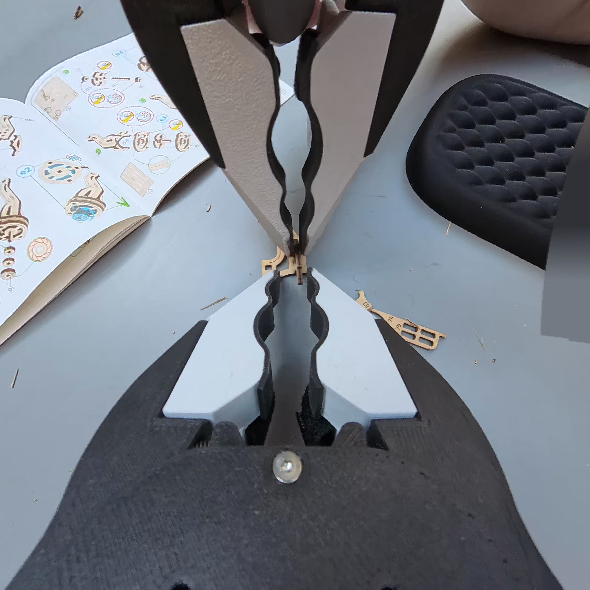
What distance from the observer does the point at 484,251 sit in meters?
0.170

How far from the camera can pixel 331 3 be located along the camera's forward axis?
3.20 inches

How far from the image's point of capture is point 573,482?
136 millimetres

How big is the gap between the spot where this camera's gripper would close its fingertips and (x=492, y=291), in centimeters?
13.2

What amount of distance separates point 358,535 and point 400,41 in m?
0.128

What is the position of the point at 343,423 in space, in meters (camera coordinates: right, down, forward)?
(0.014, 0.036, 0.069)

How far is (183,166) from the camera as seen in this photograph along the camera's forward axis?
0.170 meters

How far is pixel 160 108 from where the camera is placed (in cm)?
18.4

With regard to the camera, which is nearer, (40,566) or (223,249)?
(40,566)

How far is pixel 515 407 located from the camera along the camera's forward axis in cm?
14.5

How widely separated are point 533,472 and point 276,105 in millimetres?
221

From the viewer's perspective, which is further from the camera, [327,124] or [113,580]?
[327,124]

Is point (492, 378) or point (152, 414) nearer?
point (152, 414)

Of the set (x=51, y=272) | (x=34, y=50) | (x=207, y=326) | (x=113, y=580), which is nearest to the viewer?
(x=113, y=580)

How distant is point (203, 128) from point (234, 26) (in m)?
0.030

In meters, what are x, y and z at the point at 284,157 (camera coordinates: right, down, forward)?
(-0.008, -0.102, 0.184)

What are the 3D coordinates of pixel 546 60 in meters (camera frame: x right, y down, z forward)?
(0.219, -0.205, 0.215)

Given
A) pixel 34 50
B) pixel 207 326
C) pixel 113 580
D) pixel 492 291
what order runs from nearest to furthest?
pixel 113 580 < pixel 207 326 < pixel 492 291 < pixel 34 50

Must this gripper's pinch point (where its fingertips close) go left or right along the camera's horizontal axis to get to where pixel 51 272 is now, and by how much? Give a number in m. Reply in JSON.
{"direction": "left", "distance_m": 0.138}

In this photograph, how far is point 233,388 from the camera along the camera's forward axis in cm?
7.0

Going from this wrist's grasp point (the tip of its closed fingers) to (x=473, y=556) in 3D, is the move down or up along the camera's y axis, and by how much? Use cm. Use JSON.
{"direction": "down", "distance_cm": 5.6}

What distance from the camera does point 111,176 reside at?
173 millimetres

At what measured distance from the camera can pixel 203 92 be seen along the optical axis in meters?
0.083

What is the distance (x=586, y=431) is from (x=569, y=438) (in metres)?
0.011

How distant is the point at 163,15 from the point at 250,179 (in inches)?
1.97

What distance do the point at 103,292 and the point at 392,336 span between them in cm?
16.9

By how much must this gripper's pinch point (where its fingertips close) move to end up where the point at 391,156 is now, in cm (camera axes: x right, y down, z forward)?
(7.3, -9.0, 3.4)
